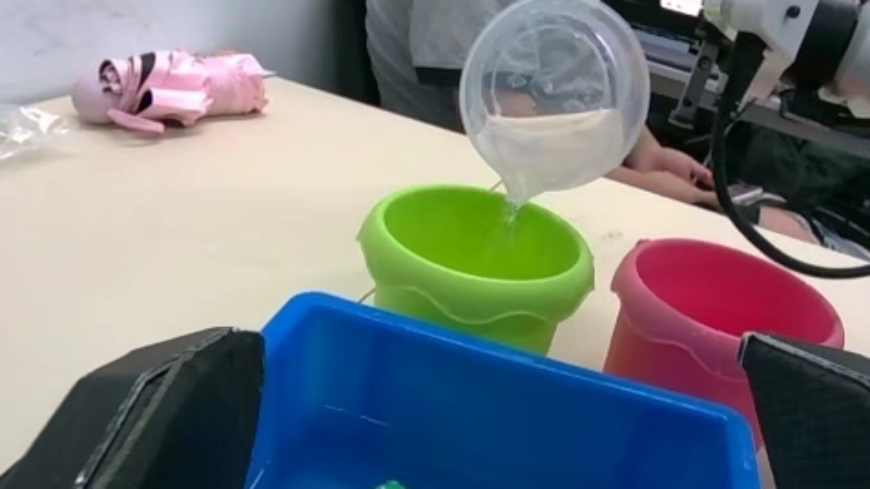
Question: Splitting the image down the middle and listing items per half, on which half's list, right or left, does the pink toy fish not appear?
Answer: right

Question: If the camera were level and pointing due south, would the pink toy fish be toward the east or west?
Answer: east

